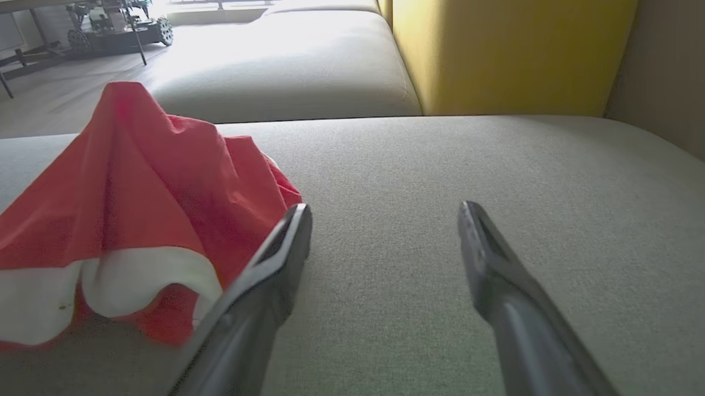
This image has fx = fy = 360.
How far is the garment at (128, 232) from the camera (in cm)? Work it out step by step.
Physical size ≈ 14.6 cm
Edges: (36, 345), (215, 127)
Size in the image = √((215 − 36)² + (345 − 127)²) = 282 px
Distance = focal length × physical size ÷ size in the image = 360 × 14.6 ÷ 282 = 18.6 cm
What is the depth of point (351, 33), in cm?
107.5
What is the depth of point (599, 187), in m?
0.334
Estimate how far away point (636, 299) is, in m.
0.227
